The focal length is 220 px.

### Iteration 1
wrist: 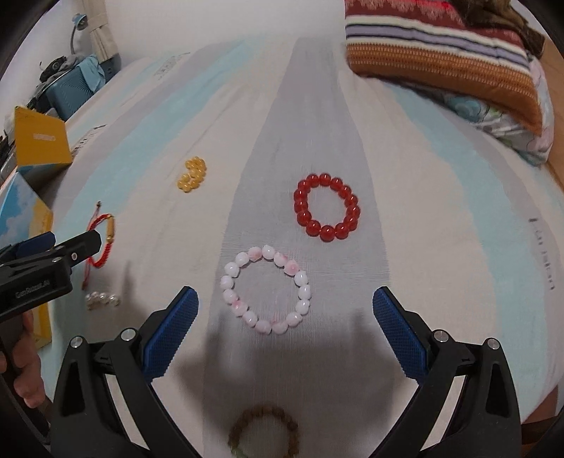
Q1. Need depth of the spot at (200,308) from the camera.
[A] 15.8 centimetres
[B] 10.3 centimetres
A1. A

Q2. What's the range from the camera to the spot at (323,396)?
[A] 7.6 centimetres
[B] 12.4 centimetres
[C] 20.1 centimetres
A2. B

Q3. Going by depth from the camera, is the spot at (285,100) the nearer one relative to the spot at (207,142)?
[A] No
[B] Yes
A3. A

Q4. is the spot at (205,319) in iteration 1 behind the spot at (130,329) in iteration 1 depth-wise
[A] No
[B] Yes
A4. B

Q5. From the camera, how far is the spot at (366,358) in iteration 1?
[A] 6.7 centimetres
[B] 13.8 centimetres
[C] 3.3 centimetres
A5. B


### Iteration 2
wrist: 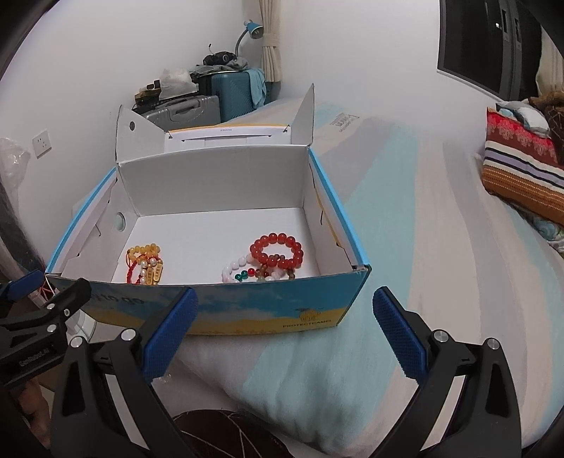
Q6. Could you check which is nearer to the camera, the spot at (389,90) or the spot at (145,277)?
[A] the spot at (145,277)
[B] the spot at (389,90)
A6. A

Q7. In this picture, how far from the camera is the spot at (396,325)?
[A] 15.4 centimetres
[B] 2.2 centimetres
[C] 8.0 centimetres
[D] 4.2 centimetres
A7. C

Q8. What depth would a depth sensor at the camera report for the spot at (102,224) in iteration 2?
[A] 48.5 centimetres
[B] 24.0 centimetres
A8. B

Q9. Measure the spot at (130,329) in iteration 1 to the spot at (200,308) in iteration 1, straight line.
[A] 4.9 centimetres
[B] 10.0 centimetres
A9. B

